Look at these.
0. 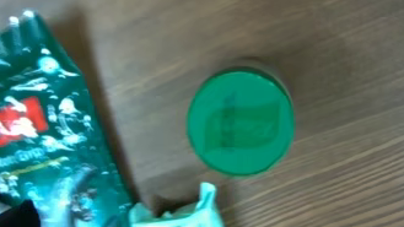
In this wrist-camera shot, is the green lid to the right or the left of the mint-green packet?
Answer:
right
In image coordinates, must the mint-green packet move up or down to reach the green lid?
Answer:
down
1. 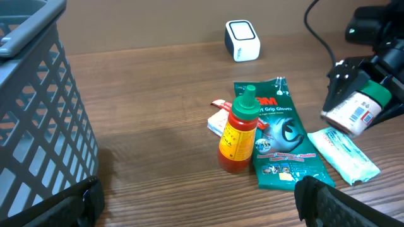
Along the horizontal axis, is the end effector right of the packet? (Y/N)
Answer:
N
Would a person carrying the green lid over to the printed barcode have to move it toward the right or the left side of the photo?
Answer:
right
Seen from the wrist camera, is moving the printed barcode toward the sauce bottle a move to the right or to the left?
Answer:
left
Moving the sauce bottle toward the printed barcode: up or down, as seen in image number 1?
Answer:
up
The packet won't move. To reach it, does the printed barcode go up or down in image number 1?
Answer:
down
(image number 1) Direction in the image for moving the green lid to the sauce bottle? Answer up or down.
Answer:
down
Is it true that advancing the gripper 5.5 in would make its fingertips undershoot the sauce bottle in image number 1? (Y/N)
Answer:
Y
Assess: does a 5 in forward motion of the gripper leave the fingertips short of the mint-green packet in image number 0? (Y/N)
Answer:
Y
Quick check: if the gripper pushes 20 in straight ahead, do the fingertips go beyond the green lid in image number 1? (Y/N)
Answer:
Y
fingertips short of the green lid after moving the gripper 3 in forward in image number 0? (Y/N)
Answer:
Y
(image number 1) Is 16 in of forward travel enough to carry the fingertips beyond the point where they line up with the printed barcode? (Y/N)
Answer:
Y
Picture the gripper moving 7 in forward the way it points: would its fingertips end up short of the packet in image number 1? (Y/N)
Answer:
Y
